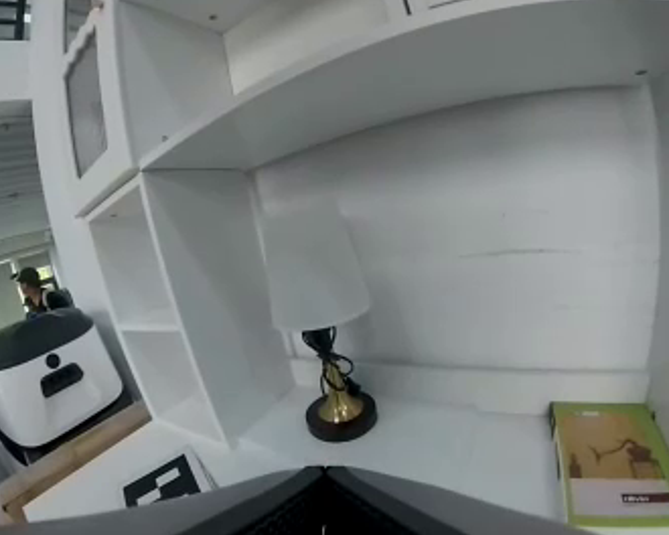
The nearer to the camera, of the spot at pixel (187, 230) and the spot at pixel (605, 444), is the spot at pixel (605, 444).
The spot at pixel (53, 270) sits 391.8 cm from the camera.
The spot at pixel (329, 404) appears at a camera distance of 49.9 cm.
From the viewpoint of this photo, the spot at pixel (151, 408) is 60.5 cm away.
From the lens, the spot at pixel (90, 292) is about 124.4 cm away.
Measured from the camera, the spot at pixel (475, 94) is 37.9 cm away.
